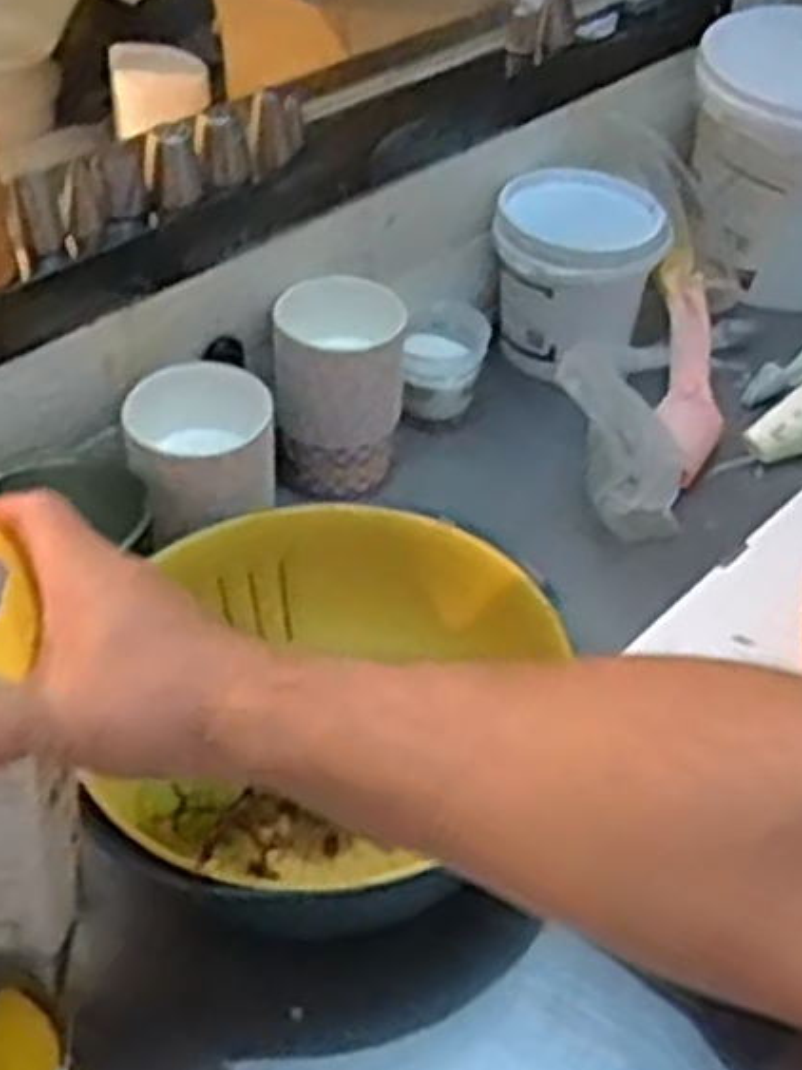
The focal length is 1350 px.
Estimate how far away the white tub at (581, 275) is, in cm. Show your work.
Edge pixels: (550, 167), (550, 382)
Physical size ≈ 17.0 cm
Size in pixels = 382 - 167 = 215 px
Depth = focal length · physical size / size in pixels = 1350 · 17.0 / 215 = 106.7 cm
